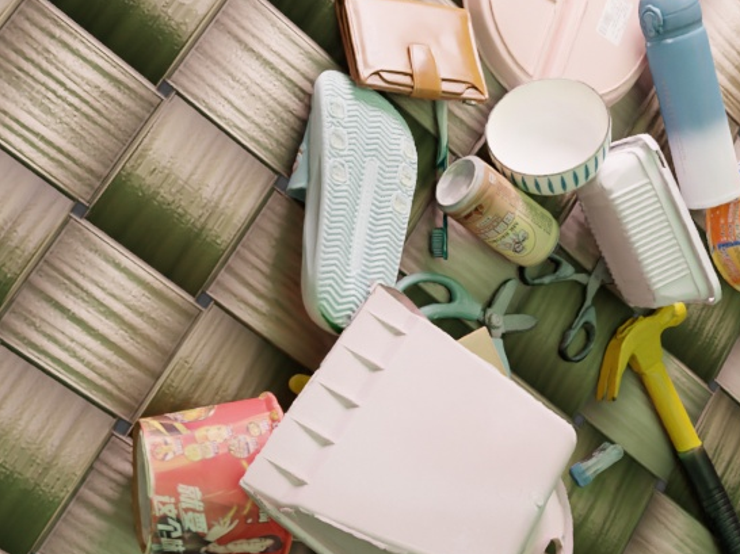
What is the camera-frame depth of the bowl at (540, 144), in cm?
116.8
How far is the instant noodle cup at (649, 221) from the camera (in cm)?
119.2
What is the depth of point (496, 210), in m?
1.115
